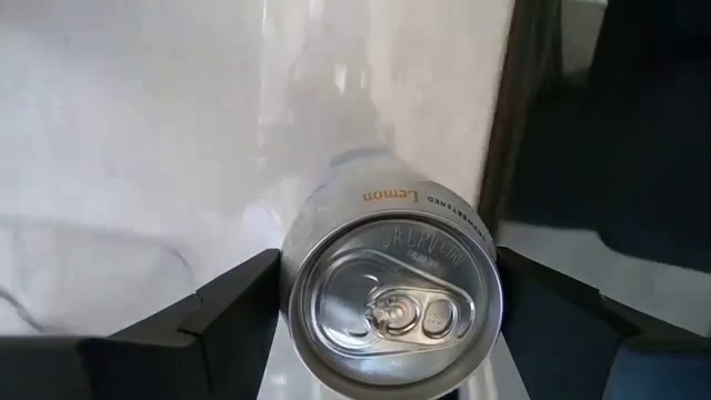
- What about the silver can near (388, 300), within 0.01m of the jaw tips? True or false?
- False
